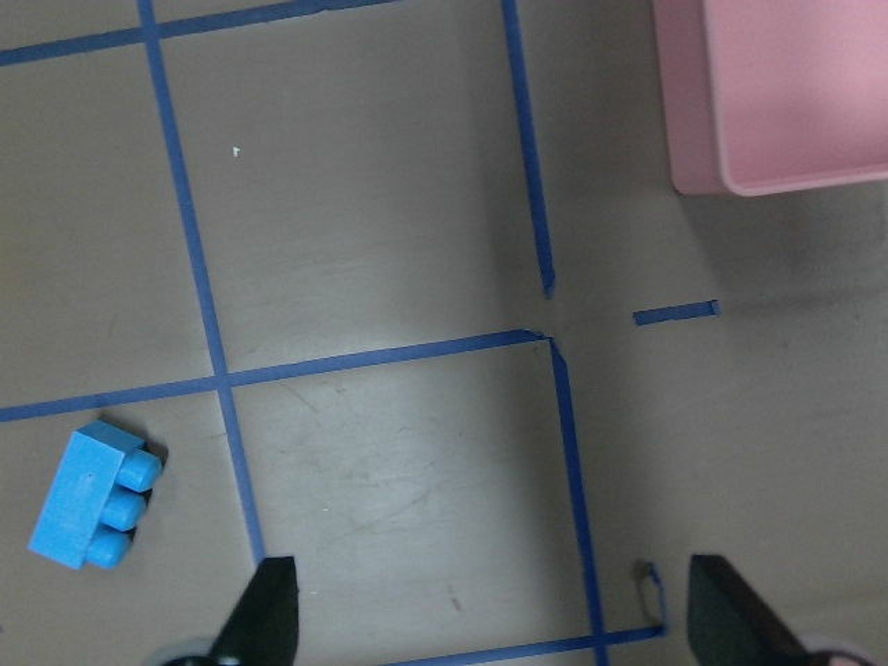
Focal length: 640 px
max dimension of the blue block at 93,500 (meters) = 0.10
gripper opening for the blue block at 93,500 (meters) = 0.06
